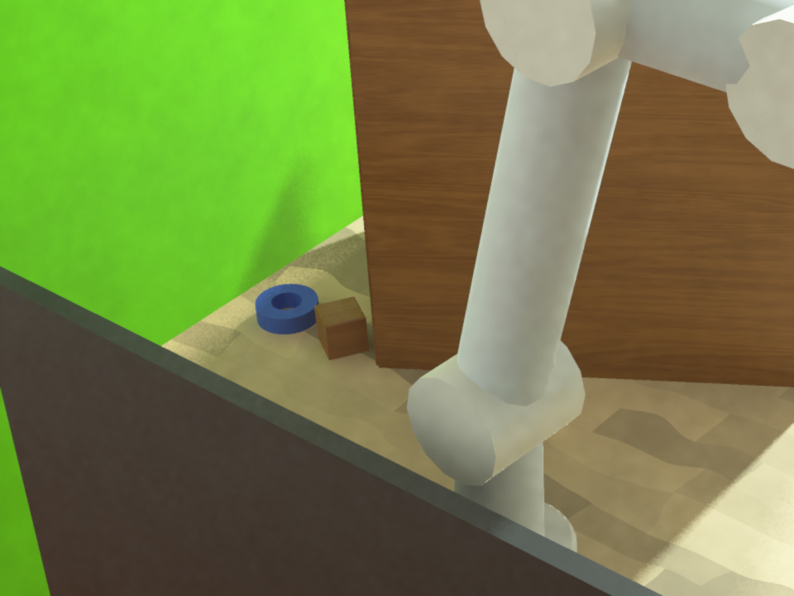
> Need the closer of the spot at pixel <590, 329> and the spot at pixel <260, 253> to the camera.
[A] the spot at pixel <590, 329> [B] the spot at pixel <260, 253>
[A] the spot at pixel <590, 329>
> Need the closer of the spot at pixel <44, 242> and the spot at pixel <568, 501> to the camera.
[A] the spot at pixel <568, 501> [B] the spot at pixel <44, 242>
[A] the spot at pixel <568, 501>
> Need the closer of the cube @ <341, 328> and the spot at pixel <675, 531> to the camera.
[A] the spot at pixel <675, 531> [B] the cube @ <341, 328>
[A] the spot at pixel <675, 531>
